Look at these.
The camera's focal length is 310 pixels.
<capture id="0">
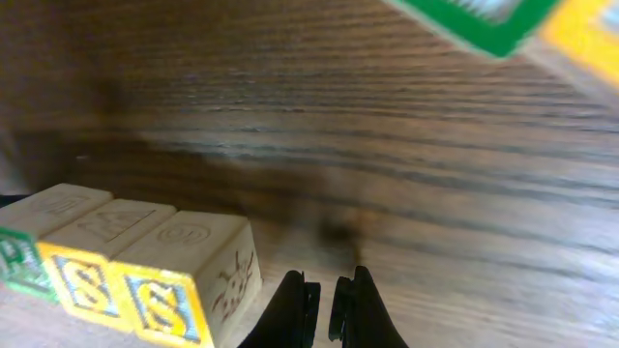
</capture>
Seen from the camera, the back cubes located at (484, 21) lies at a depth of 4 centimetres.
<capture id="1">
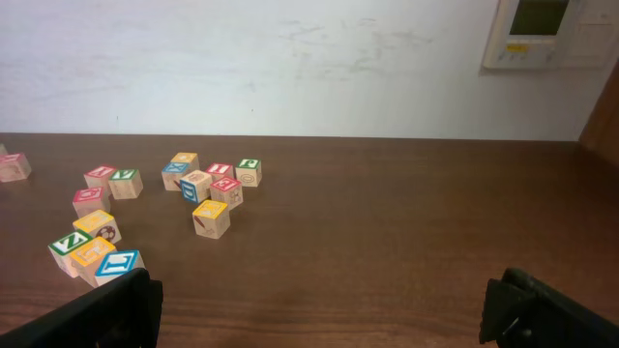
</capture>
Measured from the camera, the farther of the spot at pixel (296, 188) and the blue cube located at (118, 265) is the spot at pixel (296, 188).
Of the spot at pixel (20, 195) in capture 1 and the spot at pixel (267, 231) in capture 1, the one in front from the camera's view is the spot at pixel (267, 231) in capture 1.
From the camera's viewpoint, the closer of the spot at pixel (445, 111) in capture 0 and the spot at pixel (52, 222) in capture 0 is the spot at pixel (445, 111) in capture 0.
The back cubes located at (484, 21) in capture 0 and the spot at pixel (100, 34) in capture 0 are 11 centimetres apart.
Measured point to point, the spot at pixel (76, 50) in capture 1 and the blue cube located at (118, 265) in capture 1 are 46 centimetres apart.
